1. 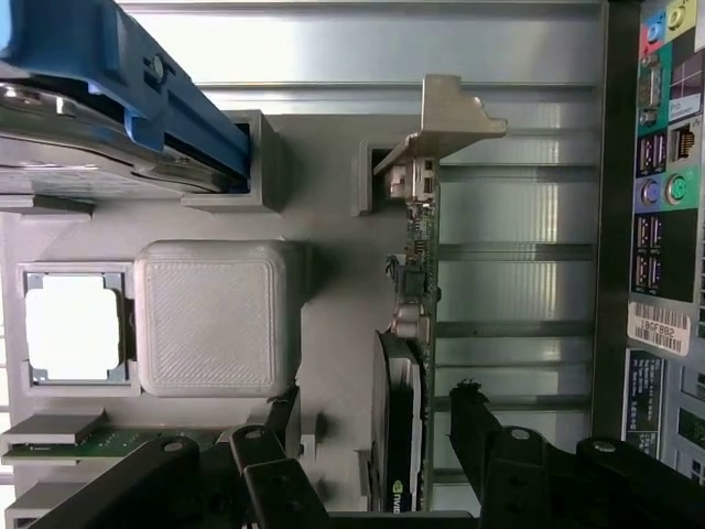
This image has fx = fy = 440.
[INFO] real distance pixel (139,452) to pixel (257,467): 2.7 cm
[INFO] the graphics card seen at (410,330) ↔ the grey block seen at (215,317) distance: 8.5 cm
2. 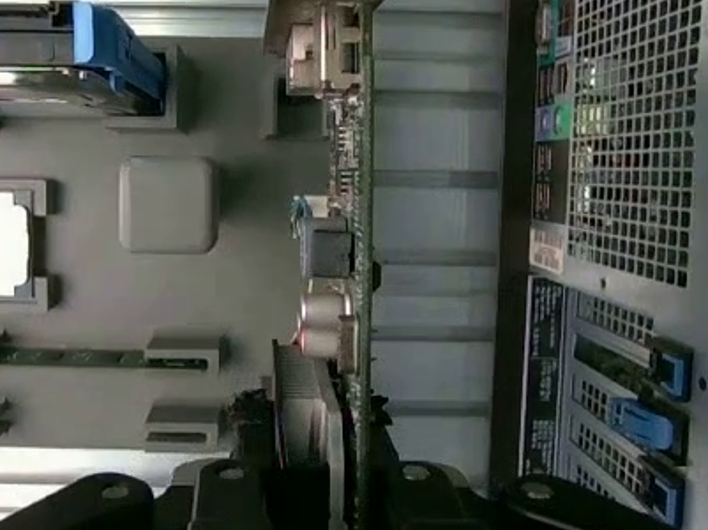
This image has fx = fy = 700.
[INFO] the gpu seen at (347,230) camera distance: 13.8 cm
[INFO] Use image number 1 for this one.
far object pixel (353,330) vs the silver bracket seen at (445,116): Pixel (353,330)
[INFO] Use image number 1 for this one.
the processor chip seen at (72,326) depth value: 20.1 cm
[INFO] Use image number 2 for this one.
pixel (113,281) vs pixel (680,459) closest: Pixel (680,459)
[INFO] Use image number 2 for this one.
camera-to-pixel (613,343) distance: 29.5 cm
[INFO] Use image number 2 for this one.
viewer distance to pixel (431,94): 34.7 cm
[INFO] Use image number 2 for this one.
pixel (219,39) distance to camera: 32.7 cm
